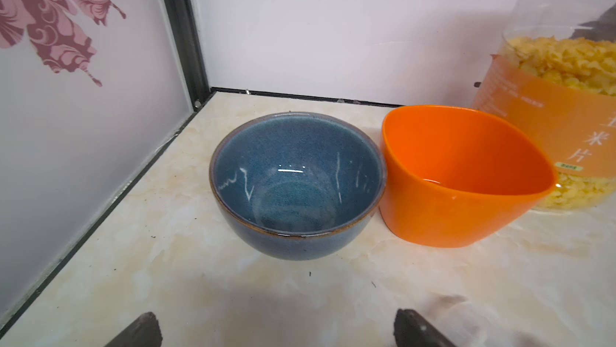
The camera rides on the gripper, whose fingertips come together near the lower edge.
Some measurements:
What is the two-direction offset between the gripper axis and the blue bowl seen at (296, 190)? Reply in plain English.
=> Move 2.3 cm right and 2.6 cm down.
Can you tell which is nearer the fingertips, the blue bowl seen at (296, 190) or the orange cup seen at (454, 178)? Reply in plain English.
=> The nearer one: the blue bowl.
